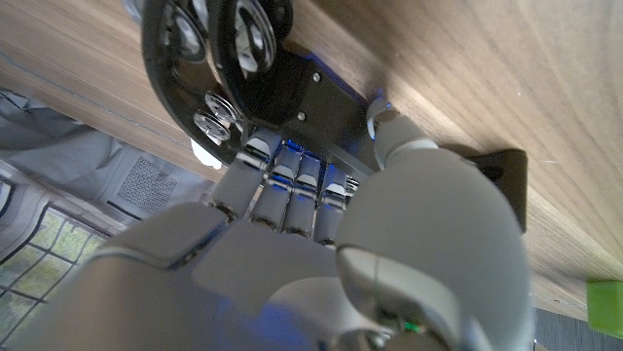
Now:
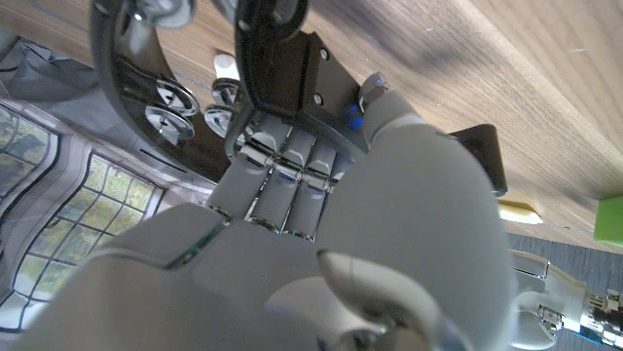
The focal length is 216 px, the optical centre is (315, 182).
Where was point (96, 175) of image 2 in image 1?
[48, 231]
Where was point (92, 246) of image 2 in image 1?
[22, 317]
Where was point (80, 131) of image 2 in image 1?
[39, 181]
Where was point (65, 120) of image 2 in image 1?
[24, 169]
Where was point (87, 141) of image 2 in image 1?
[45, 193]
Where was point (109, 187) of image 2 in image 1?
[60, 244]
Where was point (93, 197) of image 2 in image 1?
[38, 256]
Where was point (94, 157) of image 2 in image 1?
[50, 210]
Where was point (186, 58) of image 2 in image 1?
[162, 120]
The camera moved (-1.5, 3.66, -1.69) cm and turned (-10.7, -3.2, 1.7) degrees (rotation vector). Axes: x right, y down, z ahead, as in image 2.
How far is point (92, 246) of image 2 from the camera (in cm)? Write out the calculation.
In image 1: (22, 317)
Lens distortion: small, but non-square pixels can throw off triangulation
Estimated depth ≈ 49.1 cm
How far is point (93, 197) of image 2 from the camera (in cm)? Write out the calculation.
In image 1: (38, 256)
Lens distortion: small, but non-square pixels can throw off triangulation
Estimated depth ≈ 52.4 cm
